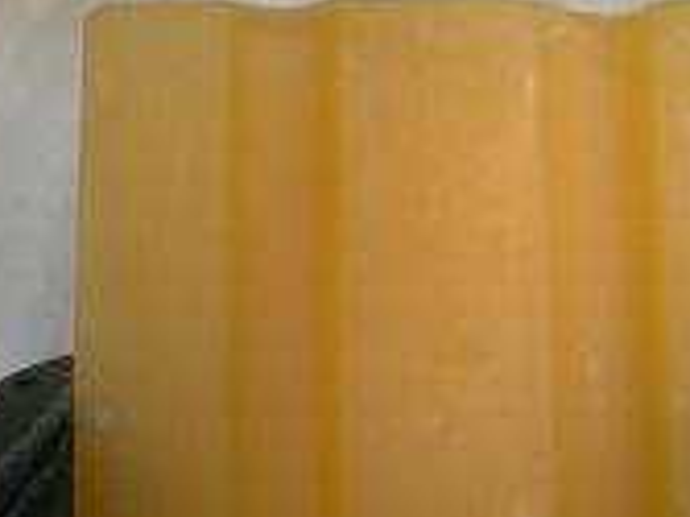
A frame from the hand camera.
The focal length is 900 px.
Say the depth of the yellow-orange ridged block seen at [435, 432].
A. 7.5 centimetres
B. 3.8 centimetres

A

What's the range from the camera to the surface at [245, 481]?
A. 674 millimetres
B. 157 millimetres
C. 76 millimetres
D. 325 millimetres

C

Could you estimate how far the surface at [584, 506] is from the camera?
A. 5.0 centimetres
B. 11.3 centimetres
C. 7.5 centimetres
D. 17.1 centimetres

C

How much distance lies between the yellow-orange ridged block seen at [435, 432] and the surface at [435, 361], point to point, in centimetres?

0.6 centimetres.

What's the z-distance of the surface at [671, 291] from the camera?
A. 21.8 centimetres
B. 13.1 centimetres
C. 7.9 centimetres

C

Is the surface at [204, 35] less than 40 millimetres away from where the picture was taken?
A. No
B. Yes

A

